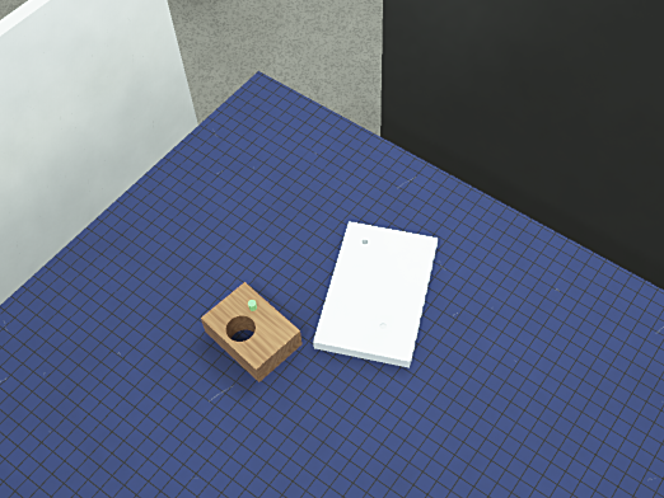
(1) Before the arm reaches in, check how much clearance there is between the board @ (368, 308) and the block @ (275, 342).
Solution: about 14 mm
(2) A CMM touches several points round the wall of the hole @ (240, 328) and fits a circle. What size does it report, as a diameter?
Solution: about 32 mm
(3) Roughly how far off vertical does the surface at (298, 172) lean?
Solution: about 90°
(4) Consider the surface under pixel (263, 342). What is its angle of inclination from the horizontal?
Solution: about 0°
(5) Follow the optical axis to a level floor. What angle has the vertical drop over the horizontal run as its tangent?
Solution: about 56°
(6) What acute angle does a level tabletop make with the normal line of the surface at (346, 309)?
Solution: about 90°
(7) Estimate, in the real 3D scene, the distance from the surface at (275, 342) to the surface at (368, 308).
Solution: about 112 mm
